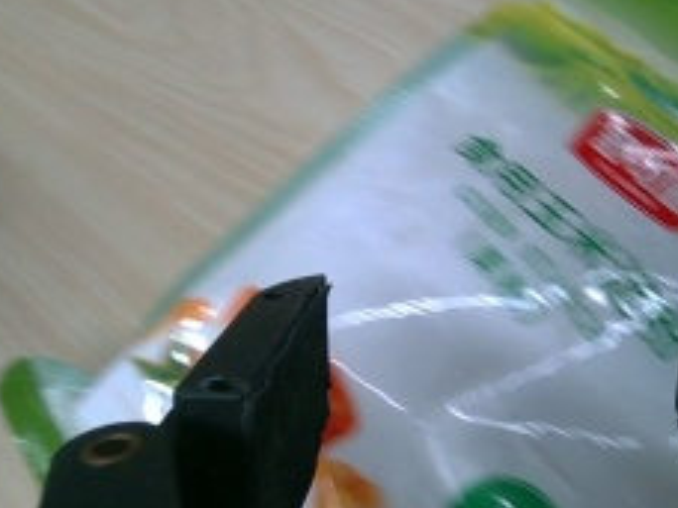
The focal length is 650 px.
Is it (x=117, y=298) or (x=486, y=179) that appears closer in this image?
(x=486, y=179)

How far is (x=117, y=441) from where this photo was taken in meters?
0.069

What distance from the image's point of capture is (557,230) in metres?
0.138

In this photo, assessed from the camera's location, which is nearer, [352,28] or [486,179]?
[486,179]

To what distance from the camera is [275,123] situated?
21.4 cm

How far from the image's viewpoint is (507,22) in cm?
17.7

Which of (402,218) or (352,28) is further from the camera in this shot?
(352,28)

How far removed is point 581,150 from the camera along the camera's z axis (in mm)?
149

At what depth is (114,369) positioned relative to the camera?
152 millimetres

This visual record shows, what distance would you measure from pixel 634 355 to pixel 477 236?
4.2 cm

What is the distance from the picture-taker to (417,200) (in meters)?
0.147

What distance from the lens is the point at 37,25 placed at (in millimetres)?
274

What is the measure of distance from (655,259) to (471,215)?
0.042 m

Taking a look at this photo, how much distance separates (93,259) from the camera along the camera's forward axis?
0.714 ft

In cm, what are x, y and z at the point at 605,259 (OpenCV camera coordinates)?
(5.8, 0.1, 13.5)

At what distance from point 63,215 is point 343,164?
11.5 centimetres

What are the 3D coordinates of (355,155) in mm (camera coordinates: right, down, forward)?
(5, -24, 160)

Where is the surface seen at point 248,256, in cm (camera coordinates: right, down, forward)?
(-1.9, 0.1, 14.9)

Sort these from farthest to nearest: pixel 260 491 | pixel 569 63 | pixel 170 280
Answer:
pixel 170 280 > pixel 569 63 > pixel 260 491

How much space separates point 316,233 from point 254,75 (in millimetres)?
98

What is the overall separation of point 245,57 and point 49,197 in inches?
3.18

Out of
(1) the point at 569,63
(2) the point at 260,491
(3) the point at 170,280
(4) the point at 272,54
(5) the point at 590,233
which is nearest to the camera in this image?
(2) the point at 260,491

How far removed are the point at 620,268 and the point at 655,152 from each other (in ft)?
0.109
